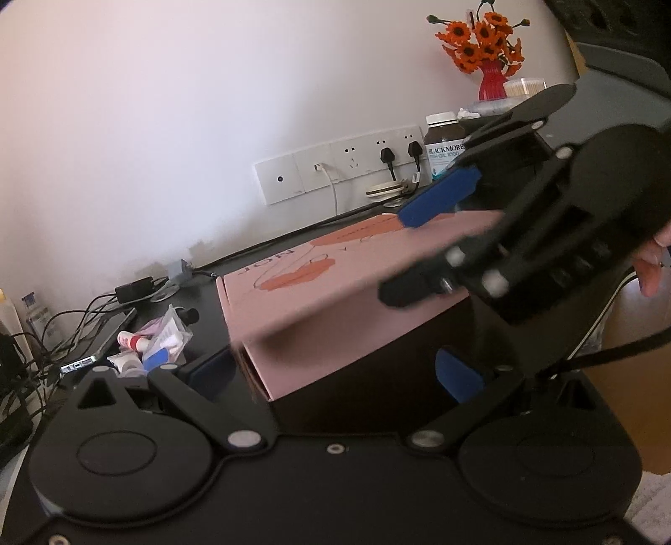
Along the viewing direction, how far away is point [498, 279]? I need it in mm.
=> 84
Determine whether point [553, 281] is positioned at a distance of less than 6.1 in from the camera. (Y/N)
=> Y
